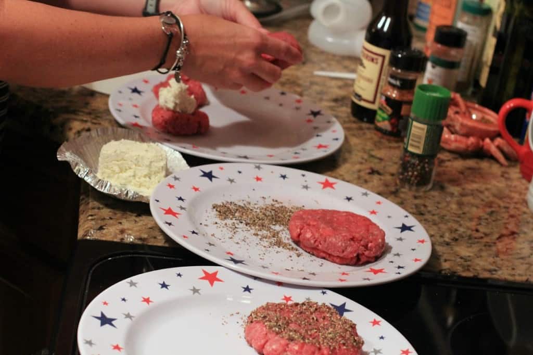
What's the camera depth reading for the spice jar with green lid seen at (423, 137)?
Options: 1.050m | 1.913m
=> 1.050m
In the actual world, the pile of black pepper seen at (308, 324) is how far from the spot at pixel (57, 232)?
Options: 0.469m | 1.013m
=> 0.469m
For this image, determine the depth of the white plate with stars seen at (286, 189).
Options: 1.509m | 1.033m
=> 1.033m
